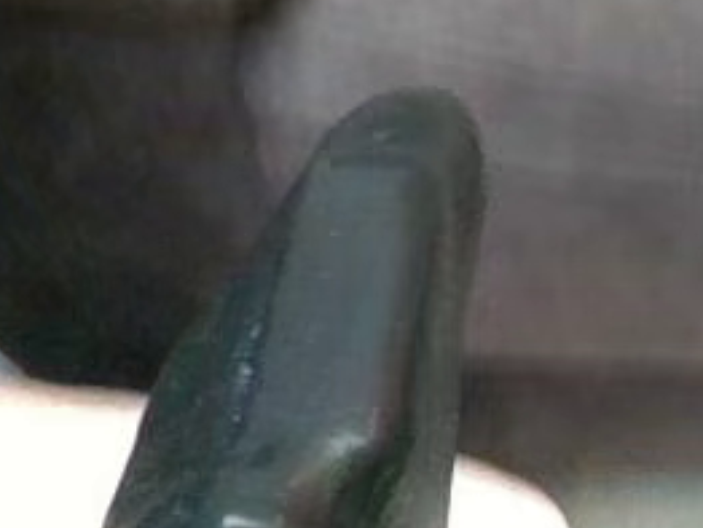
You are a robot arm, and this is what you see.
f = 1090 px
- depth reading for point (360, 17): 14 in.
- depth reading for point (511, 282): 16 in.
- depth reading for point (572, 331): 17 in.
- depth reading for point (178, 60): 15 in.
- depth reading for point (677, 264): 15 in.
